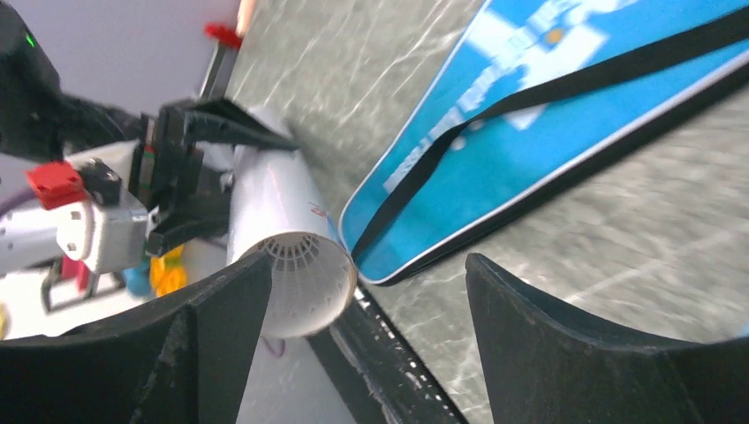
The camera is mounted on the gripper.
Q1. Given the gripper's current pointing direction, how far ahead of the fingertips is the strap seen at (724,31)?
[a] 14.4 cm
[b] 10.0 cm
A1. a

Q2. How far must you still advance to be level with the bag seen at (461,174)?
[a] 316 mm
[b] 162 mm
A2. b

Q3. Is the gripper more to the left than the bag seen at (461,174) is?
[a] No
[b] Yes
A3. b

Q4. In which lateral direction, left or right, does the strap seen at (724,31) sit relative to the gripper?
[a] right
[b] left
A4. a

